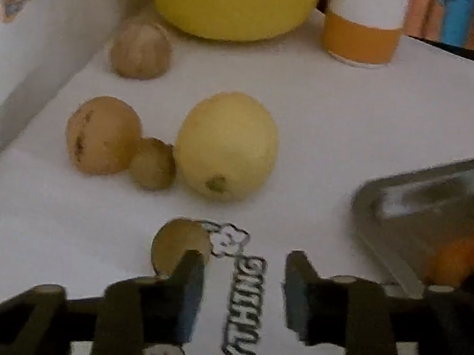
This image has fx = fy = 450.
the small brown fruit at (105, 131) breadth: 43 mm
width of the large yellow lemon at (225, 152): 52 mm
